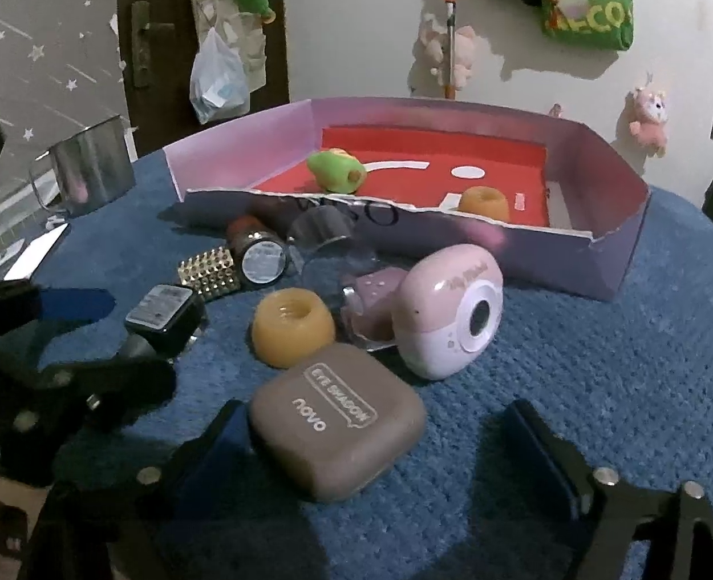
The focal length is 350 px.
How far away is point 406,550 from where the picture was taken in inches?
3.12

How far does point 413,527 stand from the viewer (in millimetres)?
85

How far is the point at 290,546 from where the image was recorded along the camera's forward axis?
8.2 cm

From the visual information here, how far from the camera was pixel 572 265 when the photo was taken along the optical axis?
0.152 meters

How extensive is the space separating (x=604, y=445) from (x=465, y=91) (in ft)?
4.241

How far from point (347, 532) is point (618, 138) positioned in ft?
4.674

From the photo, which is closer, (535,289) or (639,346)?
(639,346)

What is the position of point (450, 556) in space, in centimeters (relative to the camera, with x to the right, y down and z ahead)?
(2.6, 7.6, 7.6)

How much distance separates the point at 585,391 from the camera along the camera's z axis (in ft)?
0.381

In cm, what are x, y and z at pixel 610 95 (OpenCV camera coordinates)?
(88.1, -71.5, 85.5)

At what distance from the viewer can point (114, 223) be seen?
30.0 centimetres

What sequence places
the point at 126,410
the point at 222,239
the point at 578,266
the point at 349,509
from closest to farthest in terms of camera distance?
the point at 349,509, the point at 126,410, the point at 578,266, the point at 222,239

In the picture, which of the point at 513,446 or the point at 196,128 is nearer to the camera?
the point at 513,446

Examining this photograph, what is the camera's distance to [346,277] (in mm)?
160

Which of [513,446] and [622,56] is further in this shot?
[622,56]

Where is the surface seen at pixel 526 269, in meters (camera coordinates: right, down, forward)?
(0.088, -0.012, 0.168)

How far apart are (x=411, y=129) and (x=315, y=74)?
1.152m

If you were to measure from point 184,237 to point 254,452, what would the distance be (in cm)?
19.5

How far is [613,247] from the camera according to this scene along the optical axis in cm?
13.7

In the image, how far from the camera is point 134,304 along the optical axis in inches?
7.22

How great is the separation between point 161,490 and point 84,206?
1.478 feet

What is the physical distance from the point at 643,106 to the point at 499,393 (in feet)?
4.251

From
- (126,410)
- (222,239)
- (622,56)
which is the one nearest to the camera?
(126,410)
